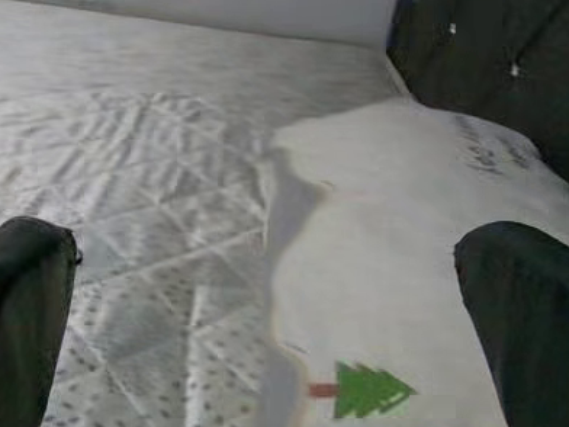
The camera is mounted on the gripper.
Query: how far is it point (488, 196) to point (61, 249)
[centimeters]
Result: Around 44.0 cm
Query: depth of point (304, 405)
[centimeters]
Result: Around 35.7 cm
Query: In this picture, how far from the camera is point (568, 365), in centimeters?
Result: Around 7.9 cm
Query: Which one is farther, camera-wise: point (385, 362) or point (488, 196)?
Result: Point (488, 196)
Query: need distance point (385, 362) to point (568, 365)
[centimeters]
Result: Around 29.9 cm
Query: what depth is point (302, 298) at
[centimeters]
Result: Around 43.9 cm
Query: In this photo, does point (277, 323) lie less than 93 cm from the point the shot was taken from?
Result: Yep
Query: How distant is point (302, 298) from point (277, 323), in centimeters?
Result: Around 2.6 cm
